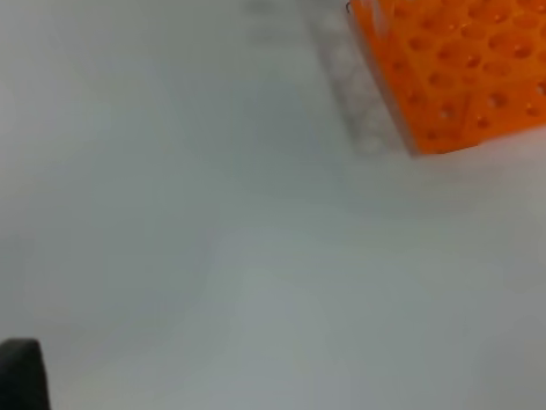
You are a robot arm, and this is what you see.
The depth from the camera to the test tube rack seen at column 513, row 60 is 0.405 m.
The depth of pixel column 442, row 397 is 0.334 m.
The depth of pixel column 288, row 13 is 0.529 m.
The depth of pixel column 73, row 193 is 0.428 m.
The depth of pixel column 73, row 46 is 0.516 m.
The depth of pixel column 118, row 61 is 0.503 m.
